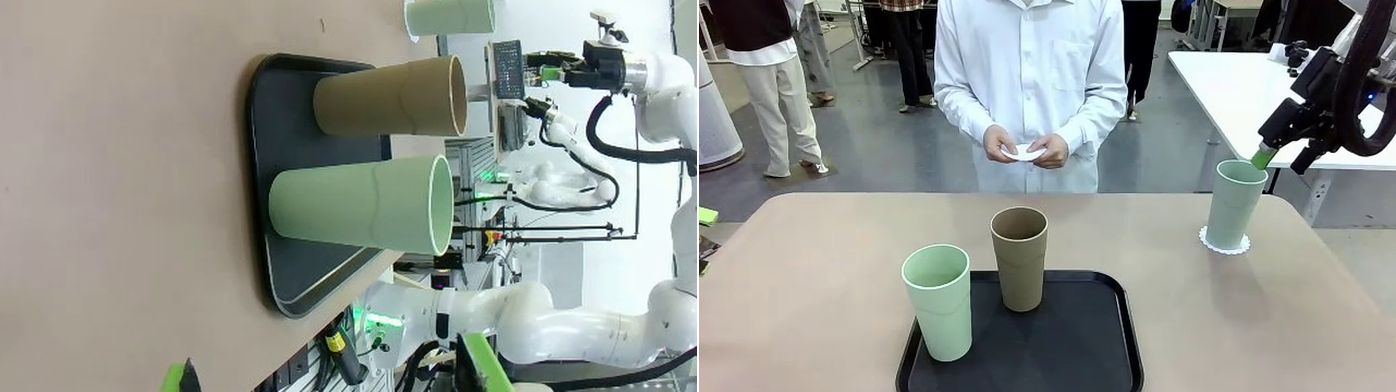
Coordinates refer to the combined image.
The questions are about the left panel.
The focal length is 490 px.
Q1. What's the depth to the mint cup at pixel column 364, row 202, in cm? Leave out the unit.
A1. 40.2

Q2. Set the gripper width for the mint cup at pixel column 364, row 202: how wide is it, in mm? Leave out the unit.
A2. 72

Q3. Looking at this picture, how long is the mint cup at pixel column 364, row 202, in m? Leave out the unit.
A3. 0.174

